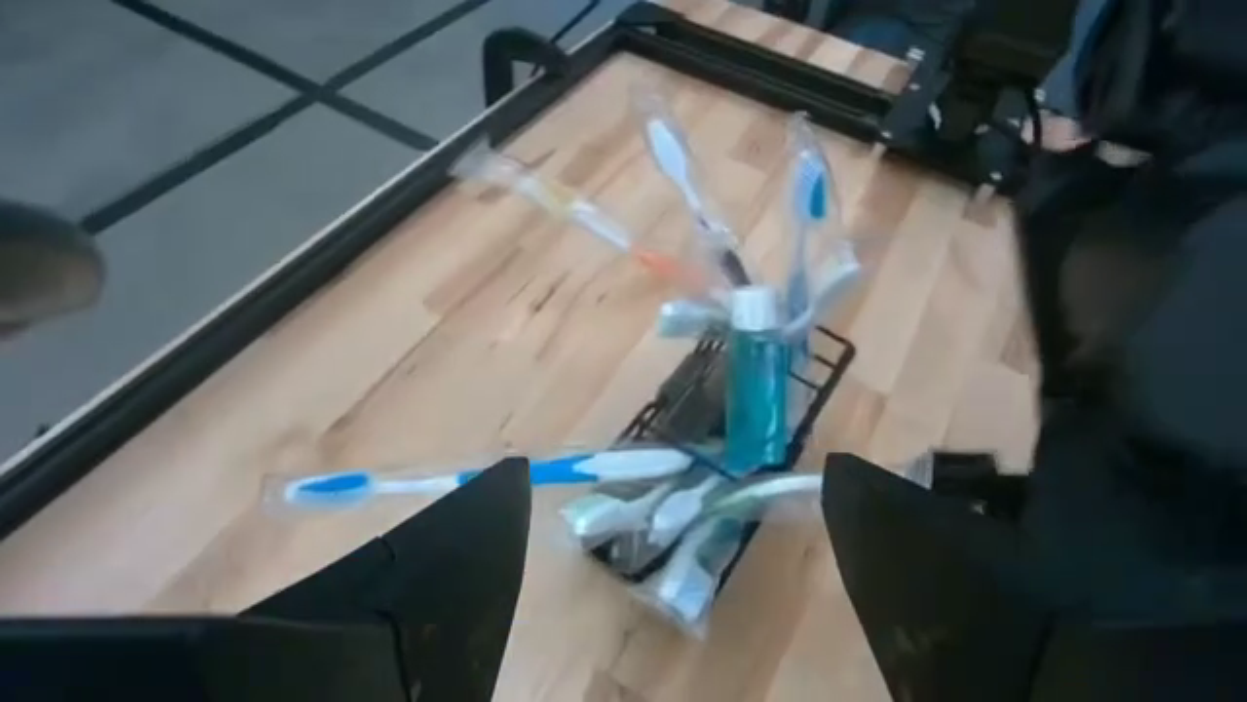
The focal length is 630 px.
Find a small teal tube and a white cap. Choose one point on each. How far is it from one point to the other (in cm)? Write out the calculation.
Small teal tube: pixel (760, 353), depth ≈ 31.4 cm
White cap: pixel (755, 299), depth ≈ 31.5 cm
Difference in the image plane ≈ 2.7 cm
Depth difference = 31.5 − 31.4 = 0.1 cm
Straight-line distance = √(difference in the image plane² + depth difference²) = √(2.7² + 0.1²) = 2.7 cm
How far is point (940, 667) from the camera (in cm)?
7.4
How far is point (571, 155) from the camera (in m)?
0.596
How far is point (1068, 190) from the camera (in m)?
0.225
